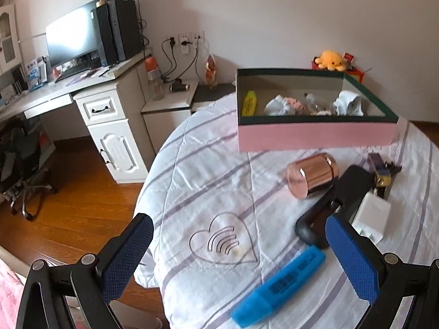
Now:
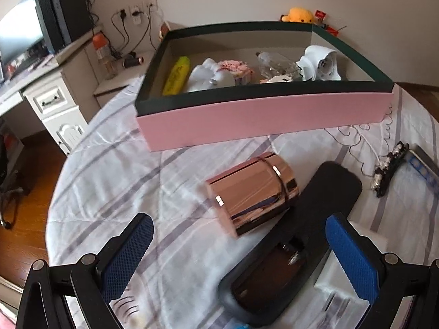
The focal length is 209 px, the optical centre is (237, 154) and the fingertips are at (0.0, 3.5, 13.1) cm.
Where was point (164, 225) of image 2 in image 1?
[256, 193]
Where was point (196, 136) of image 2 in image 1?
[271, 144]
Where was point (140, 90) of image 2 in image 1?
[237, 109]
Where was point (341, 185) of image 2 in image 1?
[363, 176]
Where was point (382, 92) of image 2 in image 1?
[390, 123]
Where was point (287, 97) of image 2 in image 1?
[330, 124]
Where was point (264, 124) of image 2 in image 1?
[314, 141]
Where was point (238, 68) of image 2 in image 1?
[295, 104]
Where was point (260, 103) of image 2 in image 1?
[313, 126]
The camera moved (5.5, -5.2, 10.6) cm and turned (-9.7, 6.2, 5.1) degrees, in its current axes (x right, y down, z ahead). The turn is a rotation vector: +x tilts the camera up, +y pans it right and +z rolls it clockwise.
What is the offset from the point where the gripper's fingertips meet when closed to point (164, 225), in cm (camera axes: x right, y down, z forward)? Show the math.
Same point in image 1: (256, 193)
Lens distortion: too large to triangulate
Depth by eye: about 14.7 cm
Right of the camera: about -5.7 cm
Down from the camera: about 5.5 cm
From the fingertips = (right, down, depth) - fingertips = (-5.7, 5.5, 14.7) - (0.0, 3.5, 13.1) = (-5.7, 2.0, 1.6) cm
Between the fingers? no
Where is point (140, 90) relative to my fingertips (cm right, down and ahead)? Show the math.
Same point in image 1: (237, 109)
Lens distortion: too large to triangulate
Depth by eye: about 17.5 cm
Right of the camera: about -9.2 cm
Down from the camera: about -6.1 cm
From the fingertips = (right, down, depth) - fingertips = (-9.2, -6.1, 17.5) - (0.0, 3.5, 13.1) = (-9.2, -9.6, 4.4) cm
Between the fingers? no
